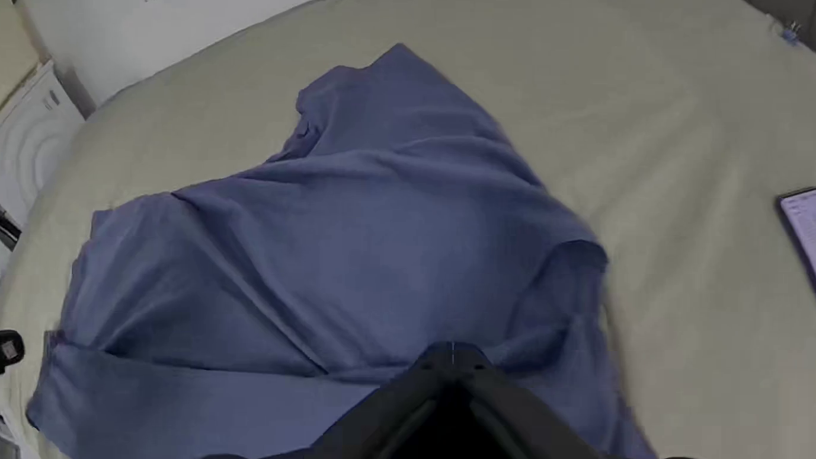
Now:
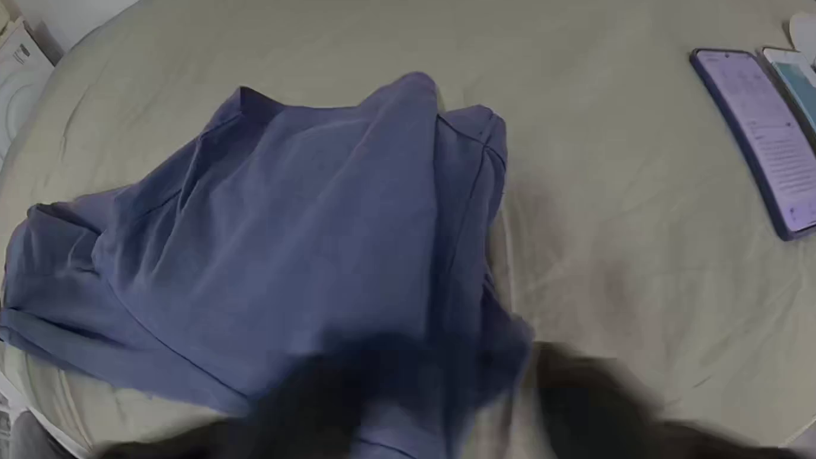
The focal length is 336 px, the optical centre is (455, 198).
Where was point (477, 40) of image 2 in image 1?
[597, 204]
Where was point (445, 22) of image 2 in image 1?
[559, 177]
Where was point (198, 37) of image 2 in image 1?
[257, 143]
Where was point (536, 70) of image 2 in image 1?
[658, 244]
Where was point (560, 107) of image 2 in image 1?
[683, 288]
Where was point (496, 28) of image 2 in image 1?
[612, 188]
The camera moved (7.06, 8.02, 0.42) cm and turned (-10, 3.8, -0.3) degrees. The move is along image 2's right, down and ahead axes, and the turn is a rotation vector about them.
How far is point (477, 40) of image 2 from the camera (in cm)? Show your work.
In image 1: (597, 204)
Lens distortion: too large to triangulate
Depth by eye ≈ 22.8 cm
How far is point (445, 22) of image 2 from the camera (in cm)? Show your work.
In image 1: (559, 177)
Lens distortion: too large to triangulate
Depth by eye ≈ 24.2 cm
